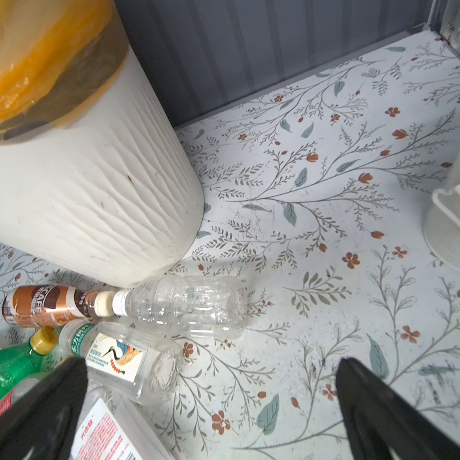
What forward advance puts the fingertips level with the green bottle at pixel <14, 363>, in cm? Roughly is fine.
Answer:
16
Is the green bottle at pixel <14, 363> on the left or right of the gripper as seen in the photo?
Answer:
left
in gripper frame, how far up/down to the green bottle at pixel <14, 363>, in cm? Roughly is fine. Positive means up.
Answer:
-21
